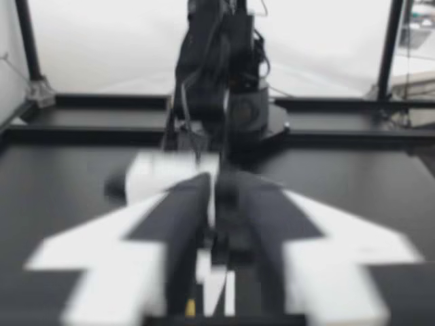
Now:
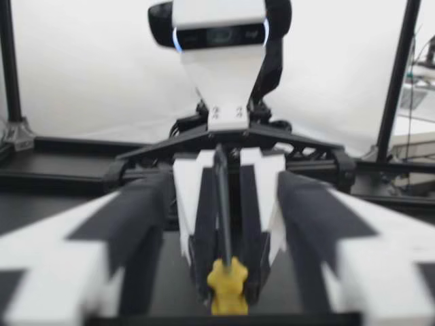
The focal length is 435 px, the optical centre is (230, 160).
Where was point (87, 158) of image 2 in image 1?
[105, 111]
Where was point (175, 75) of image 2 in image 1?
[182, 27]
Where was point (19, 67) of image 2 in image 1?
[34, 28]
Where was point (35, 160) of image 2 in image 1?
[57, 114]
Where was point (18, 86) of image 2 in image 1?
[35, 46]
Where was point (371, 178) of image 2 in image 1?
[372, 115]
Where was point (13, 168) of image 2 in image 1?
[39, 122]
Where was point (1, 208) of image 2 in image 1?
[34, 157]
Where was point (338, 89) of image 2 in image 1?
[338, 32]
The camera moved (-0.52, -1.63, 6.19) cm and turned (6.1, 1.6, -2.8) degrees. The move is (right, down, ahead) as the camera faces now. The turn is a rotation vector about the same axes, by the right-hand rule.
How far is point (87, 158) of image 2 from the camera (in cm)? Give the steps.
Match in image 1: (105, 111)
Lens distortion: small
With the camera's turn undone = (105, 111) rotated by (-6.1, -1.6, 2.8) degrees = (94, 151)
Shift in x = 94 − 87 = 7 px, too small to triangulate
Estimated depth ≈ 80.5 cm
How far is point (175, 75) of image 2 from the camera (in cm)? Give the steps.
Match in image 1: (182, 27)
Lens distortion: small
With the camera's turn undone = (182, 27) rotated by (-6.1, -1.6, 2.8) degrees = (176, 73)
Shift in y = 73 − 75 = -2 px, too small to triangulate
Estimated depth ≈ 93.2 cm
